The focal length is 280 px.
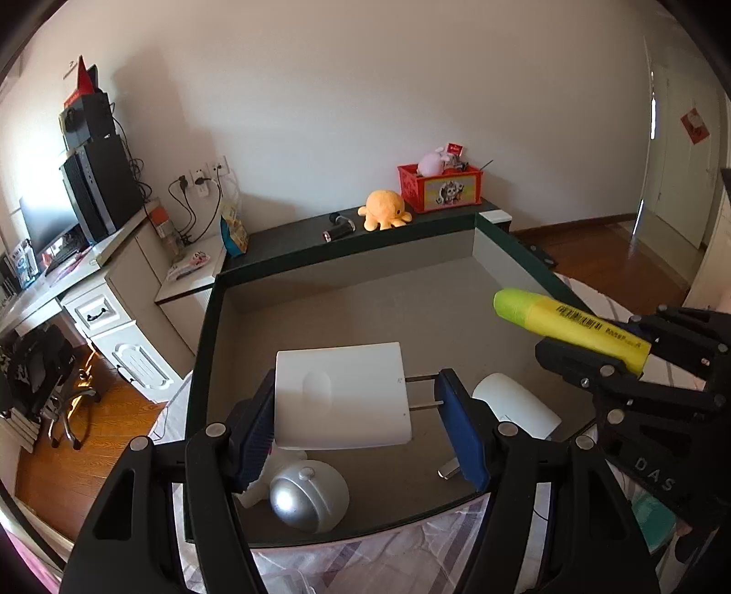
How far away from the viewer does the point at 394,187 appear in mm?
1238

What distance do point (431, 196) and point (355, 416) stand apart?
113.9 centimetres

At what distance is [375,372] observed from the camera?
0.100 m

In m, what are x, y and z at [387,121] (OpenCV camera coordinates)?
(0.124, -0.776, 1.037)

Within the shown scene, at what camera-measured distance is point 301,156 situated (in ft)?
3.464

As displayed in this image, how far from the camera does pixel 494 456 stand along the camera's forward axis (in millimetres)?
65

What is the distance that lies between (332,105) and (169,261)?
3.122ft

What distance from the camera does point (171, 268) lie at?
3.228 ft

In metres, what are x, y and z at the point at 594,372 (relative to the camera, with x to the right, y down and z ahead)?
(0.106, 0.032, 0.090)

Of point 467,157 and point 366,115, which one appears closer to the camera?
point 366,115

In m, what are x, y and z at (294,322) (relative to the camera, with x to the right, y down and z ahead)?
(-0.062, 0.021, 0.266)

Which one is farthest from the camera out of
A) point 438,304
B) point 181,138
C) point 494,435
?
point 181,138

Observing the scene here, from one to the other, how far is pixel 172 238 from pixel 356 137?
2.972 ft

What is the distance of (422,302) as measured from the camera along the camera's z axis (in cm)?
26.6

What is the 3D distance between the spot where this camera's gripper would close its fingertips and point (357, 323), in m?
0.127

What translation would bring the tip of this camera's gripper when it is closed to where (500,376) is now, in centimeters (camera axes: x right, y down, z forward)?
(8.4, 1.0, 1.8)

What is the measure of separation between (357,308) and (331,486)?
0.173m

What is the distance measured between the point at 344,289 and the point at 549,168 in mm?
1789

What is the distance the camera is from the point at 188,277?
92.3 cm

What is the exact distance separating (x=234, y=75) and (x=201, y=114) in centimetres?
21.1

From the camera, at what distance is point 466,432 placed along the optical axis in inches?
3.11

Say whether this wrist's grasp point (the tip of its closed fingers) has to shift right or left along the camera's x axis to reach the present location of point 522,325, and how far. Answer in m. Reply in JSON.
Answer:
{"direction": "right", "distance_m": 0.091}

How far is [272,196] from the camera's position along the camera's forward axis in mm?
1131

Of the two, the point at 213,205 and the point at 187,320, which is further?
the point at 213,205

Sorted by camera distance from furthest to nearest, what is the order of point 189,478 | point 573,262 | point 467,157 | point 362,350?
point 573,262
point 467,157
point 362,350
point 189,478

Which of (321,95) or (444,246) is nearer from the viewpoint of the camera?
(444,246)

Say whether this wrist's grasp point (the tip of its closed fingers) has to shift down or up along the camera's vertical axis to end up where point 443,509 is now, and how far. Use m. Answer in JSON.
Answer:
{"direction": "down", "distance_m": 0.056}
